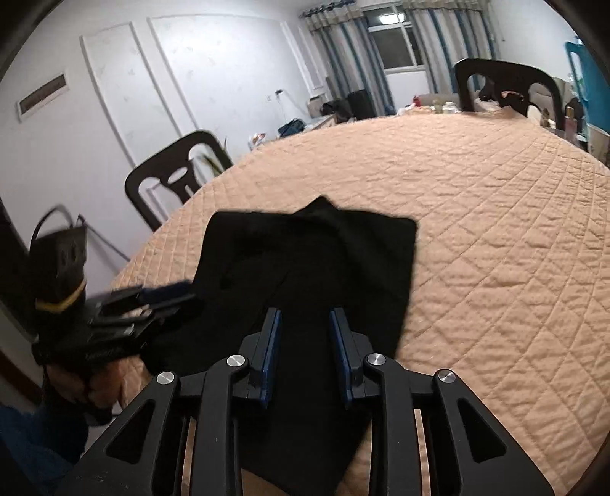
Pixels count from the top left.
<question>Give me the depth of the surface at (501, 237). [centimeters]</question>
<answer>14.0 cm</answer>
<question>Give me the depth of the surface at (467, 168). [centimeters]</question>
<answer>22.9 cm</answer>
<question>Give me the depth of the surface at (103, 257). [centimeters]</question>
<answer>95.4 cm</answer>
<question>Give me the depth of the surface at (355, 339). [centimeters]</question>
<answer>9.2 cm</answer>
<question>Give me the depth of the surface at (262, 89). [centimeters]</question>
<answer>200.1 cm</answer>
